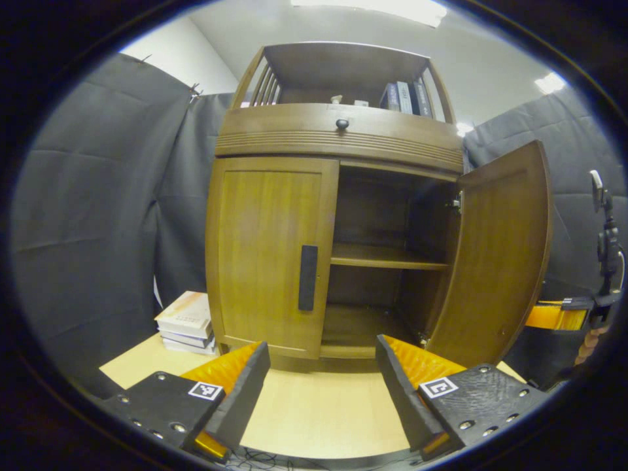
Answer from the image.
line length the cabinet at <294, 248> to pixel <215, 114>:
1162 millimeters.
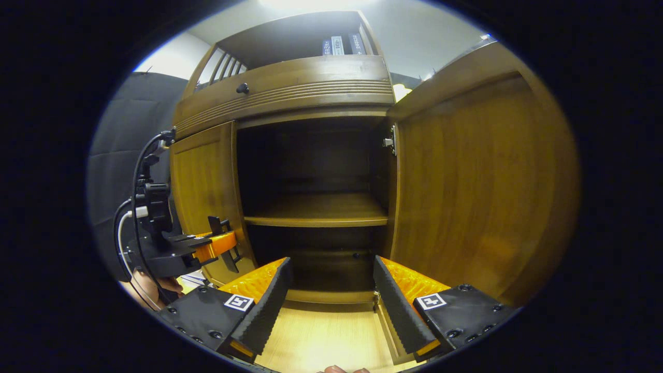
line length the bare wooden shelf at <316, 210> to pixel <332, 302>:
297 millimeters.
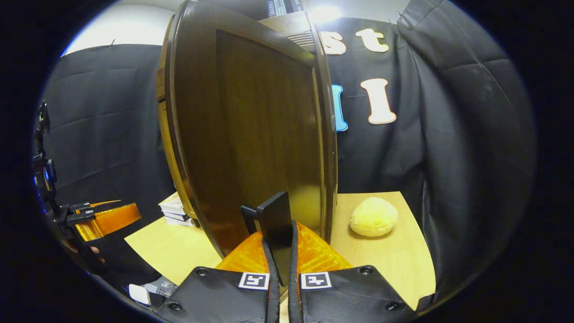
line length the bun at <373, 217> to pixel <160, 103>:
813 millimeters.
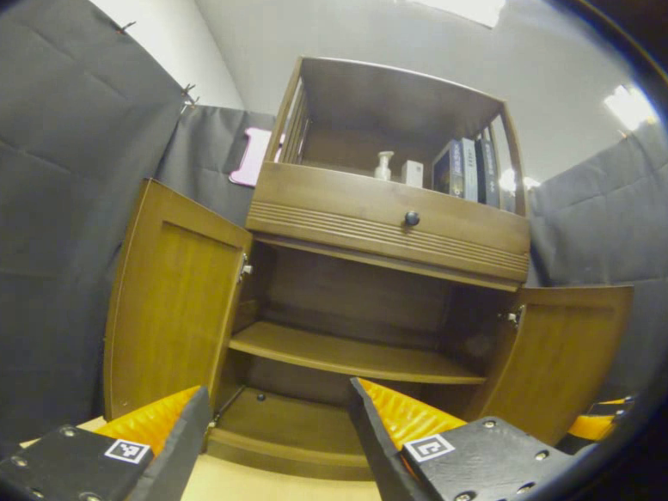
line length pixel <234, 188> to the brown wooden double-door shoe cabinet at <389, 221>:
813 millimeters.
